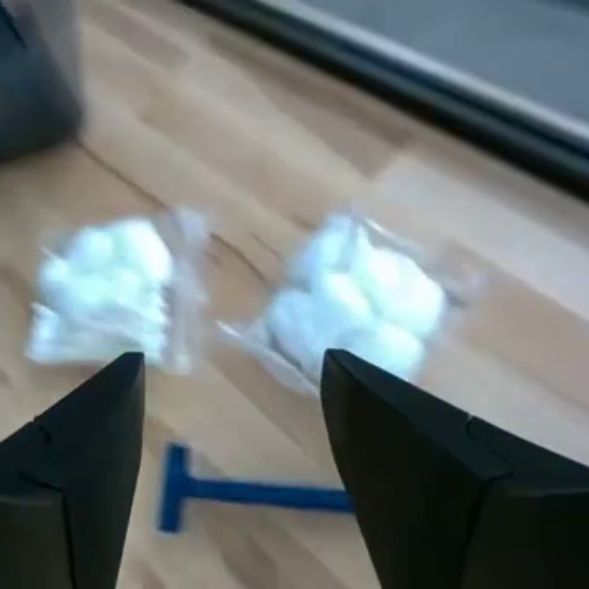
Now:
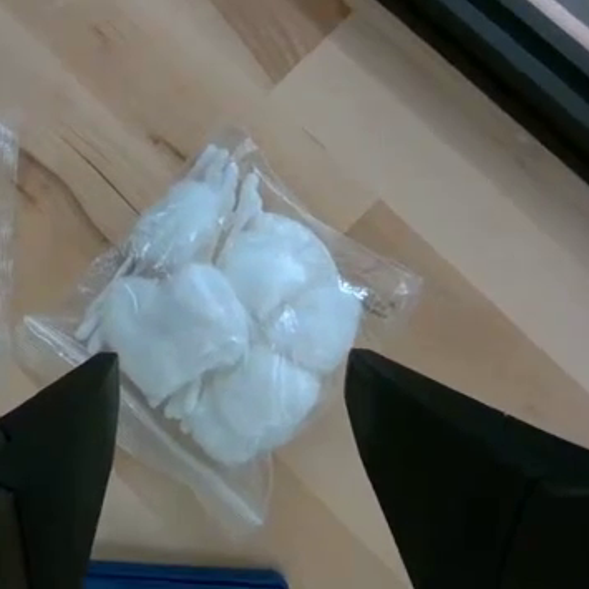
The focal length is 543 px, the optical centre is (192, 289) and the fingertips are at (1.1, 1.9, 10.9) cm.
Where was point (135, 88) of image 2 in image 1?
[281, 193]
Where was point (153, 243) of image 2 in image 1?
[300, 270]
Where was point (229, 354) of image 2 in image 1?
[356, 323]
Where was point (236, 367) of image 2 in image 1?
[361, 331]
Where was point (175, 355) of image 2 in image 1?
[319, 329]
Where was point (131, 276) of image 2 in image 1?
[285, 291]
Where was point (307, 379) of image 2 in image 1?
[410, 336]
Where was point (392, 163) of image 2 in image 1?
[458, 216]
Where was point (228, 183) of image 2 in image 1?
[347, 231]
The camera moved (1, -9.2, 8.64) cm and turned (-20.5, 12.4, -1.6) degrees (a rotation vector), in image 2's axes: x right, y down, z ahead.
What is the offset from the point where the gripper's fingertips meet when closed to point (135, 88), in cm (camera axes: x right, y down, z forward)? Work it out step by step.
In image 1: (281, 193)
Lens distortion: small
With the camera's turn undone = (281, 193) rotated by (20.5, -12.4, 1.6) degrees = (171, -28)
Shift in y = -28 - 88 = -116 px
Pixels from centre = -28 - 289 = -317 px
Depth = (focal length * move down - pixels from centre * move ahead) / shift = (543 * (-9.2) - (-317) * 8.64) / (-116) = (-4995.6 - (-2738.88)) / (-116) = -2256.72 / (-116) = 19.5 cm
Right of the camera = (x - centre x) * depth / focal length = (135 - 192) * 19.5 / 543 = -2.0 cm
Down from the camera = (y - centre y) * depth / focal length = (88 - 289) * 19.5 / 543 = -7.2 cm
From the fingertips = (right, down, depth) - fingertips = (-2.0, -7.2, 19.5) - (1.1, 1.9, 10.9) = (-3.1, -9.1, 8.6) cm
Would closing now pinch that exact spot? no
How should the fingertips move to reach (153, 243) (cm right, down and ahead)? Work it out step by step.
In image 1: (300, 270)
Lens distortion: small
With the camera's turn undone = (300, 270) rotated by (20.5, -12.4, 1.6) degrees = (187, 67)
Shift in y = 67 - 243 = -176 px
Pixels from centre = 67 - 289 = -222 px
Depth = (focal length * move down - pixels from centre * move ahead) / shift = (543 * (-9.2) - (-222) * 8.64) / (-176) = (-4995.6 - (-1918.08)) / (-176) = -3077.52 / (-176) = 17.5 cm
Right of the camera = (x - centre x) * depth / focal length = (153 - 192) * 17.5 / 543 = -1.3 cm
Down from the camera = (y - centre y) * depth / focal length = (243 - 289) * 17.5 / 543 = -1.5 cm
From the fingertips = (right, down, depth) - fingertips = (-1.3, -1.5, 17.5) - (1.1, 1.9, 10.9) = (-2.4, -3.4, 6.6) cm
Would closing now pinch that exact spot? no
